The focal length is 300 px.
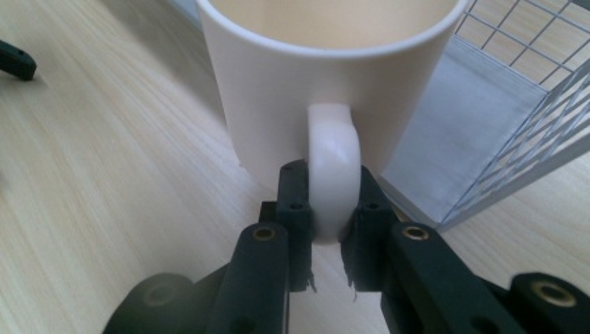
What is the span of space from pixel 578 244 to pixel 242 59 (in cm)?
23.9

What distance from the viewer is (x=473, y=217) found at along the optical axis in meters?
0.197

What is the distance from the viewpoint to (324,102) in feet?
0.269

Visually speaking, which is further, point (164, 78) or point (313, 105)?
point (164, 78)

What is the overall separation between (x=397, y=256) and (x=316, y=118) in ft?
0.127

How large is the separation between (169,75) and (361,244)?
0.732 feet

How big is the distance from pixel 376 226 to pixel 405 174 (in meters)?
0.128

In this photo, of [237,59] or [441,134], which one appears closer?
[237,59]

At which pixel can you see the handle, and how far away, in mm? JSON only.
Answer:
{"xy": [334, 167], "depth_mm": 72}

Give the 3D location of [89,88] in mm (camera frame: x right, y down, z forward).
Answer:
(-159, -61, 233)

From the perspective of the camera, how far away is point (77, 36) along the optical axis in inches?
10.14

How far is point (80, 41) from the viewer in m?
0.255

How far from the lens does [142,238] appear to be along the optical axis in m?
0.182

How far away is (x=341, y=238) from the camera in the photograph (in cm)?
8.5

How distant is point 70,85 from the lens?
0.233 meters

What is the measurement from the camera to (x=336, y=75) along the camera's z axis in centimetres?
7.4

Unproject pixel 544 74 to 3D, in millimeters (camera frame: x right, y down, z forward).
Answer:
(212, -78, 255)

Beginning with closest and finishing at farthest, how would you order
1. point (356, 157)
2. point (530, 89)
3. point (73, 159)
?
1. point (356, 157)
2. point (73, 159)
3. point (530, 89)
